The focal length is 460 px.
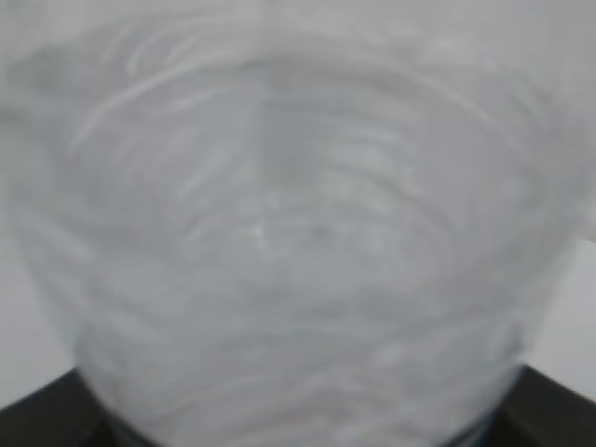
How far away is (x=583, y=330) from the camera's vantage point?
29.0 cm

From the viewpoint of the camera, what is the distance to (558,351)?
0.275 meters

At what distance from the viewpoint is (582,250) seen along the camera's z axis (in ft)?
1.169

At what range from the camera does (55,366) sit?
23.6cm

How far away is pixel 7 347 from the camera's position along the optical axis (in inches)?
9.52

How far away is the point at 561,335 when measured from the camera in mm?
285

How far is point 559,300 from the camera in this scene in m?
0.311
